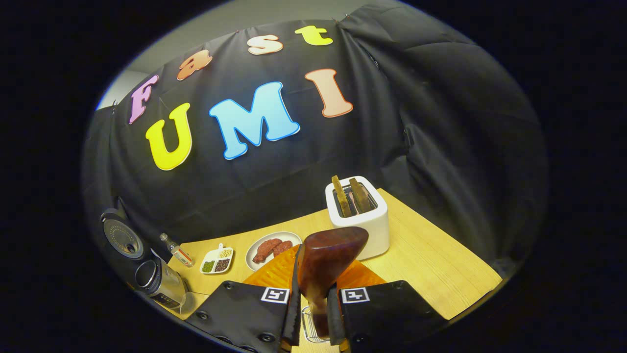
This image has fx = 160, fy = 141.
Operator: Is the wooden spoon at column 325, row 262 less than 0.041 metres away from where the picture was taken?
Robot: No.
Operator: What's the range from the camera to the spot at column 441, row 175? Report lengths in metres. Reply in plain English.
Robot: In this image, the depth of the spot at column 441, row 175 is roughly 0.610 metres.
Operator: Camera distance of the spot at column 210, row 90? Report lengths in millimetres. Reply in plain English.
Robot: The camera sees the spot at column 210, row 90 at a depth of 479 millimetres.
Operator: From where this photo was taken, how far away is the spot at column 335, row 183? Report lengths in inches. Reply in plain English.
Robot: The spot at column 335, row 183 appears at a camera distance of 15.0 inches.
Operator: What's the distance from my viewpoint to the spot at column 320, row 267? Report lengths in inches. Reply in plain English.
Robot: The range from the camera to the spot at column 320, row 267 is 2.6 inches.
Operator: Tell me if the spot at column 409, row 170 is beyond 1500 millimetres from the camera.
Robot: No.
